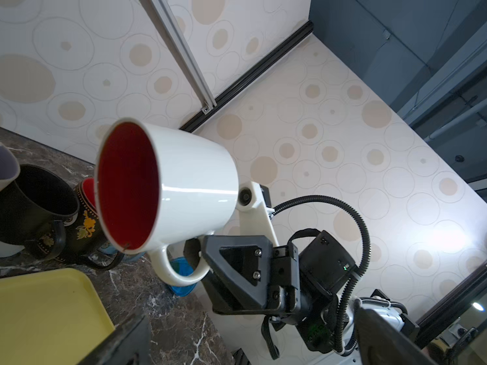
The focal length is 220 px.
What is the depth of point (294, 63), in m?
0.891
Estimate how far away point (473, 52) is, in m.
1.837
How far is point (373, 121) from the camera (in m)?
0.813
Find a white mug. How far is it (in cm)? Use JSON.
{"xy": [165, 174], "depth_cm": 13.0}
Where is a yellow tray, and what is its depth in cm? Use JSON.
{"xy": [24, 325], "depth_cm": 27.7}
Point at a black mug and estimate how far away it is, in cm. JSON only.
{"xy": [25, 206], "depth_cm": 27.8}
